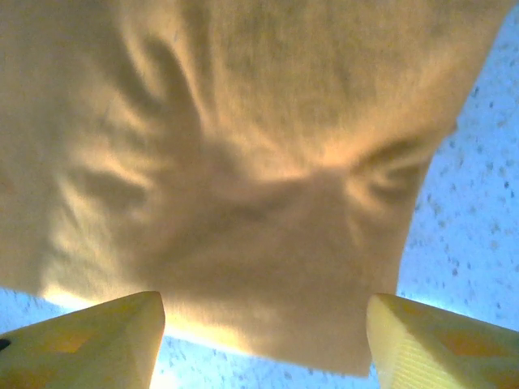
- fingertip plane to the yellow cloth at (x=242, y=162): 55 mm.
- the yellow cloth at (x=242, y=162) left/right from fingers: Left 9 mm.
- required vertical gripper shift to the yellow cloth at (x=242, y=162), wrist frame: Up 25 mm.
